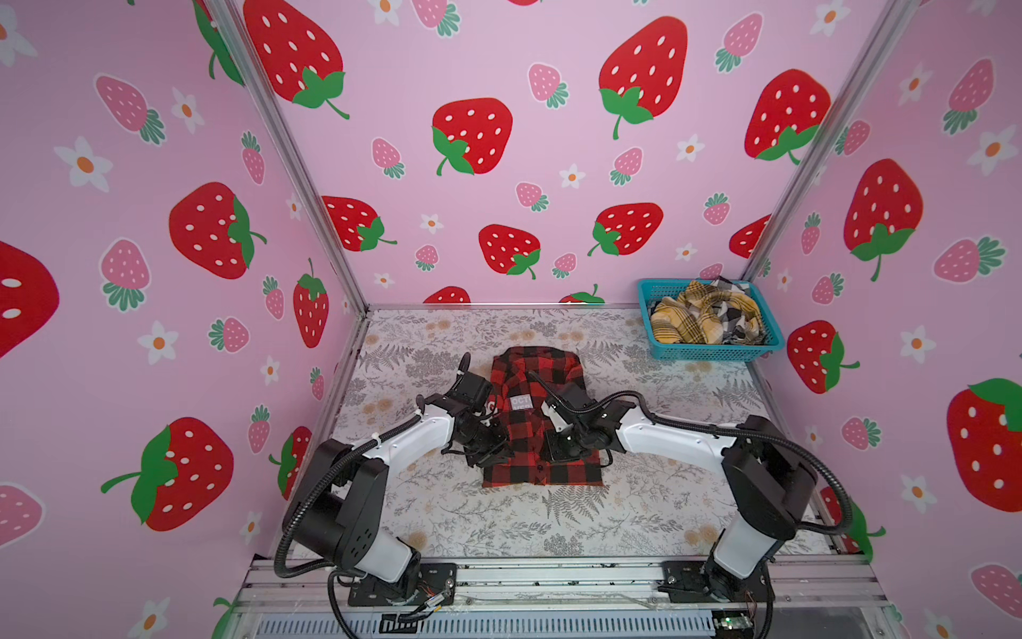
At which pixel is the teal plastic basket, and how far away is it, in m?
(651, 292), 1.177 m
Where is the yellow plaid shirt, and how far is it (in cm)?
(719, 312), 107.9 cm
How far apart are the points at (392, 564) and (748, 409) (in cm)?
89.3
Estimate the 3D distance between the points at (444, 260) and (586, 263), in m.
0.42
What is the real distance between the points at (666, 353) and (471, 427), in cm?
60.5
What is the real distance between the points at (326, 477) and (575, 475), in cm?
56.3
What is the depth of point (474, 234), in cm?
107.8
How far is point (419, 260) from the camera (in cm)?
114.2
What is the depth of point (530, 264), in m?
1.15
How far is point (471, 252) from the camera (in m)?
1.12
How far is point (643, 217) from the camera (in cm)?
104.3
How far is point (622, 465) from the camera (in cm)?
91.1
